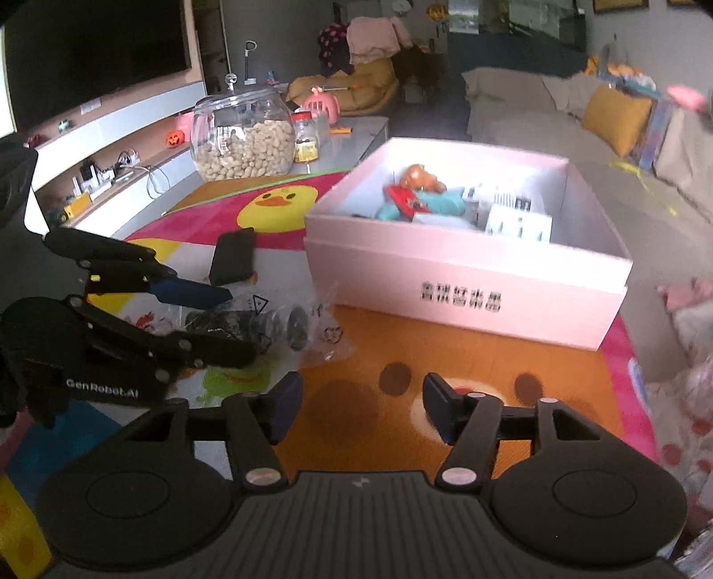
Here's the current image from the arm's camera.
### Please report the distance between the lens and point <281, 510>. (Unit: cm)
4.6 cm.

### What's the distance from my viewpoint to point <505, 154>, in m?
0.290 m.

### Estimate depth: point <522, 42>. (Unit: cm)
144.8 cm.

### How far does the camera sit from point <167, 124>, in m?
2.119 m.

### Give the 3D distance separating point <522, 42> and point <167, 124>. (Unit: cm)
271.9 cm.

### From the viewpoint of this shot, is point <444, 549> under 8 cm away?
Yes.

